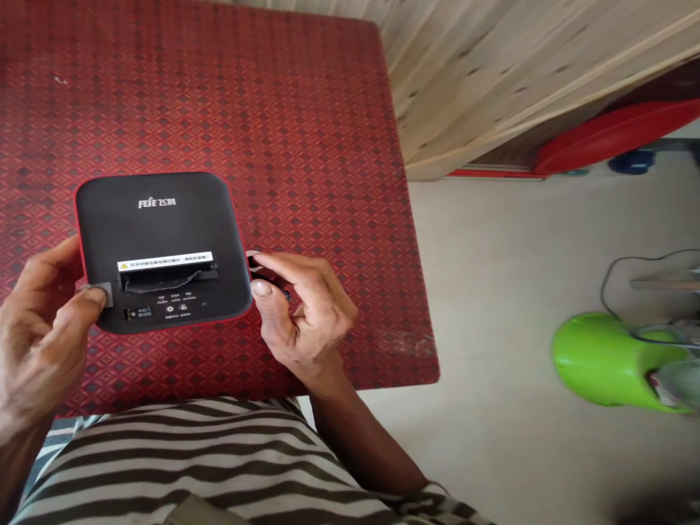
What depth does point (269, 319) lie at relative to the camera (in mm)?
172

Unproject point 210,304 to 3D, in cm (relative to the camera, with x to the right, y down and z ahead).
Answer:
(-9.1, 4.3, 15.3)

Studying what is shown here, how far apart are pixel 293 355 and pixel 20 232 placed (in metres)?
0.321

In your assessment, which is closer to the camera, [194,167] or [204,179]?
[204,179]

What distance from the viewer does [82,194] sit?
4.01 inches

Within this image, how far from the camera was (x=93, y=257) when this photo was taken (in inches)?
4.06

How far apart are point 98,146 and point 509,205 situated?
2.115 meters

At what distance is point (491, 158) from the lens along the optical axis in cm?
193.0

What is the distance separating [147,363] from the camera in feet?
0.616

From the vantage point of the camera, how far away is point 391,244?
404 mm

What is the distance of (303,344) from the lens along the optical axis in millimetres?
188

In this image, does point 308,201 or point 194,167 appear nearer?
point 194,167

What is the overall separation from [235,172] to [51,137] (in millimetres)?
229

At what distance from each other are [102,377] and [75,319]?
6.57 inches

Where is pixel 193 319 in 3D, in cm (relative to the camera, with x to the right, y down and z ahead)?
(-10.0, 5.6, 14.3)

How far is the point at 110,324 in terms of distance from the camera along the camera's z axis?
0.108 metres

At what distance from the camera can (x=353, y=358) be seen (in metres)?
0.346

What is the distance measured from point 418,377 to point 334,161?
1.296 feet

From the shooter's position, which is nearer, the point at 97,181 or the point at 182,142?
the point at 97,181

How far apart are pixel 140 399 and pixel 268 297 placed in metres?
0.219

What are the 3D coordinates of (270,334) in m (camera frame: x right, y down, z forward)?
(-0.052, 0.073, 0.178)
